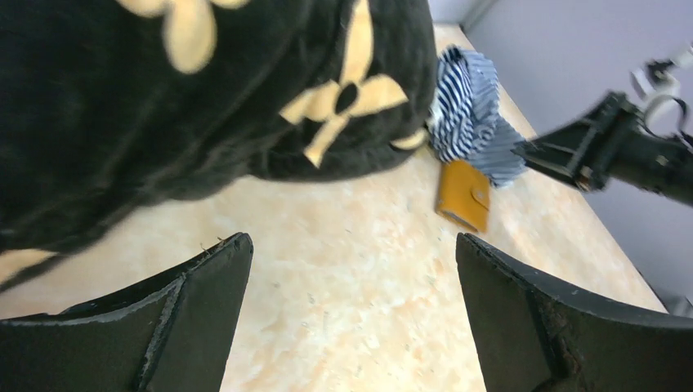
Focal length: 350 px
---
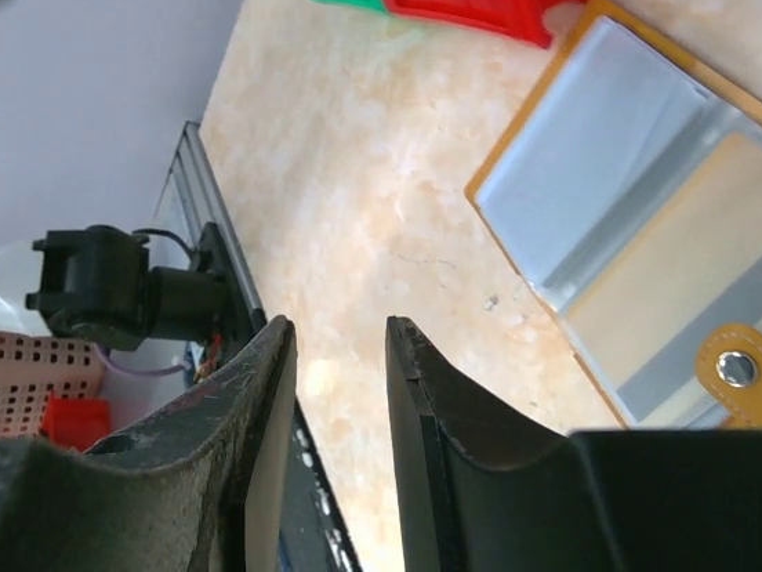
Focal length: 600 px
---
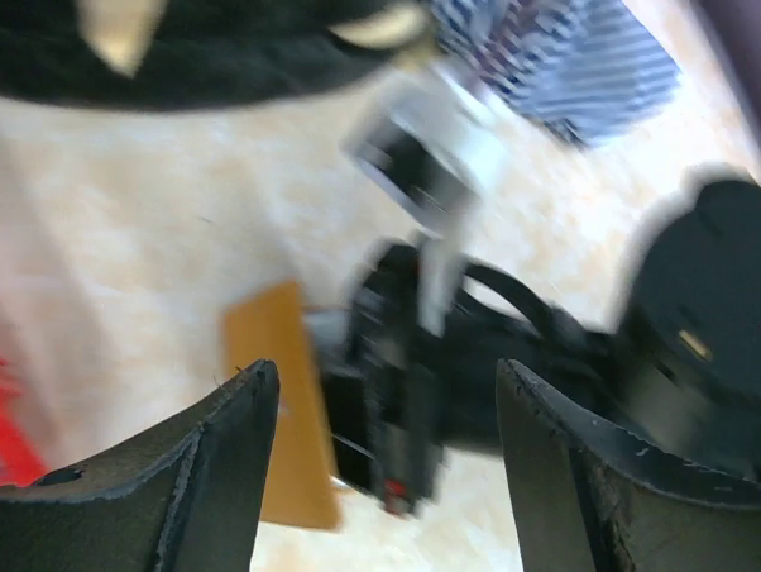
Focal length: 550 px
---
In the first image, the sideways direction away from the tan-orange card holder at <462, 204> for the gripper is left.
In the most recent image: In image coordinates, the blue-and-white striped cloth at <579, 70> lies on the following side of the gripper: right.
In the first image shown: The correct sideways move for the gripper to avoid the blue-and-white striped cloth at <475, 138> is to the left.
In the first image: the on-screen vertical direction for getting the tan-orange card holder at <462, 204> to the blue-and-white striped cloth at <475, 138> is up
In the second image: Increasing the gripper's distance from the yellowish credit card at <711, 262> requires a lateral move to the left.
